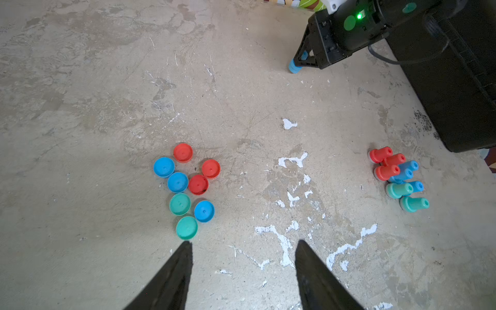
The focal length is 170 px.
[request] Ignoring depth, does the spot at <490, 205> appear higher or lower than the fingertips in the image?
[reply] higher
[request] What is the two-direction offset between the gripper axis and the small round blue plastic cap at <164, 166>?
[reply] left 10.9 centimetres / down 3.3 centimetres
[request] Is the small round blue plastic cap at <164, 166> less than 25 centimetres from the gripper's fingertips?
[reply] yes
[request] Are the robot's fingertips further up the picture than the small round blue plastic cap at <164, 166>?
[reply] no
